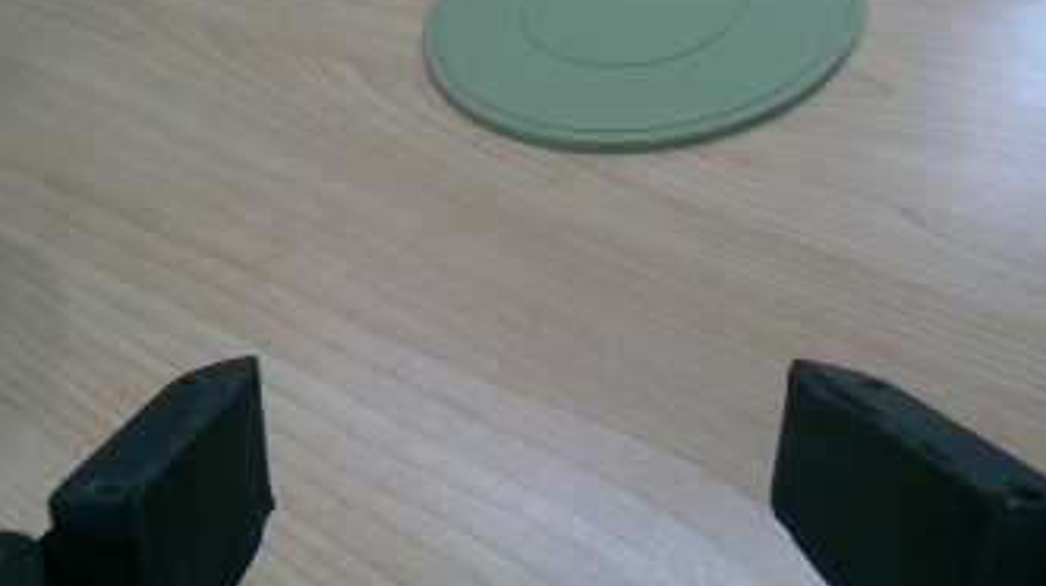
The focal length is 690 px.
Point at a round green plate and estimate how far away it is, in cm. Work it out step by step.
Location: (597, 67)
Opposite edges: (430, 66), (836, 66)
Span in the image = 836 − 430 = 406 px
Actual span ≈ 14.0 cm
Distance = focal length × actual span / span in the image = 690 × 14.0 / 406 = 23.8 cm
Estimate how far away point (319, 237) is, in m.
0.226
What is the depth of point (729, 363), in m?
0.174
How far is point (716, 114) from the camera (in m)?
0.219
